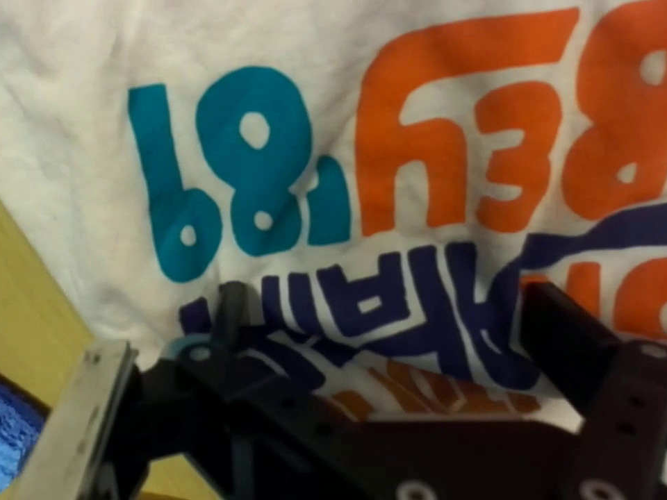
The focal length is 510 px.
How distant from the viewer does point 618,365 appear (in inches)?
4.43

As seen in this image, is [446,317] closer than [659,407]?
No

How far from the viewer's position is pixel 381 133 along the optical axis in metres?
0.141

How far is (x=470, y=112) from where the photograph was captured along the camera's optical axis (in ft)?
0.451

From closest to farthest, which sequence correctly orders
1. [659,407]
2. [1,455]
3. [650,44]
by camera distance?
[659,407], [650,44], [1,455]

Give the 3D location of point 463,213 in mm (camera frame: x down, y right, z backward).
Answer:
(-10, 37, -149)

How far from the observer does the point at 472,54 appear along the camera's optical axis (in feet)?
0.430

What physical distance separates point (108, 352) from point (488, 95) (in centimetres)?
11.2

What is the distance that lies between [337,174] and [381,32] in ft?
0.127

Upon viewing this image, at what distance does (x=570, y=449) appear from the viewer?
0.261ft

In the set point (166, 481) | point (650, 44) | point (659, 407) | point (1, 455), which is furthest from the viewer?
point (166, 481)

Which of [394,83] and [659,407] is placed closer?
[659,407]

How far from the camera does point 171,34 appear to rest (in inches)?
5.15

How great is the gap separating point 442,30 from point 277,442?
0.104m

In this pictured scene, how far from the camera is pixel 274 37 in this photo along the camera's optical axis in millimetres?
131

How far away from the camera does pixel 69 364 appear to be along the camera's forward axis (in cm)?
18.5

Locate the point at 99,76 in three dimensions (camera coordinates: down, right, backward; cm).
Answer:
(-4.7, -6.3, -13.3)

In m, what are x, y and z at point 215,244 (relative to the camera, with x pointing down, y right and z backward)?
(-0.002, -0.036, -0.155)

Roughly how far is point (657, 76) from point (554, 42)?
1.07 inches

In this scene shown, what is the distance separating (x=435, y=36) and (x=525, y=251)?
65 mm

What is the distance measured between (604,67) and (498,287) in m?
0.064

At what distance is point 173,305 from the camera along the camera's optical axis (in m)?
0.157

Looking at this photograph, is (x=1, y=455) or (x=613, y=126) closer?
(x=613, y=126)
